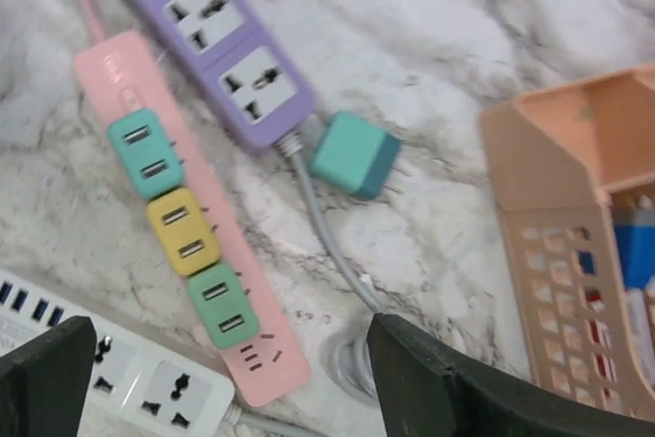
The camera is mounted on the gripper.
Question: If a horizontal line swept up the image from its bottom edge, which would it touch first, the pink plug adapter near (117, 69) or the yellow plug?
Answer: the yellow plug

Question: The yellow plug gets reached by a sideways scan starting at the image centre if the scan goes which way, left or right?
Answer: left

Question: Swinging the camera right or left would put the white power strip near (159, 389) closer to the centre of view. Which is it?
Answer: left

Question: If the photo were rotated 90 degrees clockwise, which would be further left: the pink plug adapter or the yellow plug?
Answer: the yellow plug

